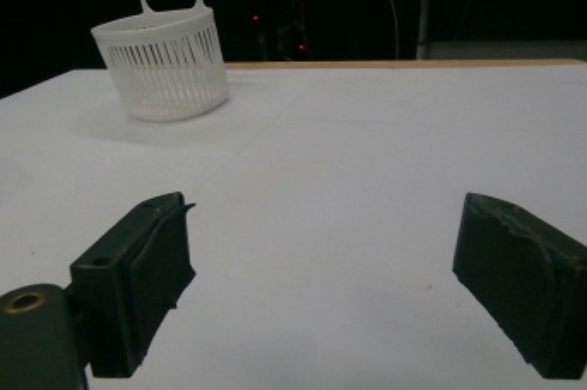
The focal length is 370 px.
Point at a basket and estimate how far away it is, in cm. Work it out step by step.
Location: (163, 72)
Endpoints: (110, 71), (219, 48)
Size in pixels = √((219 - 110)² + (71 - 48)²) = 111 px
Real size ≈ 11.5 cm
Depth = focal length × real size / size in pixels = 370 × 11.5 / 111 = 38.3 cm
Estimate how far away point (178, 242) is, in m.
0.09
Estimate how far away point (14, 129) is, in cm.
45.4
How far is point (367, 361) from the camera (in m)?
0.15
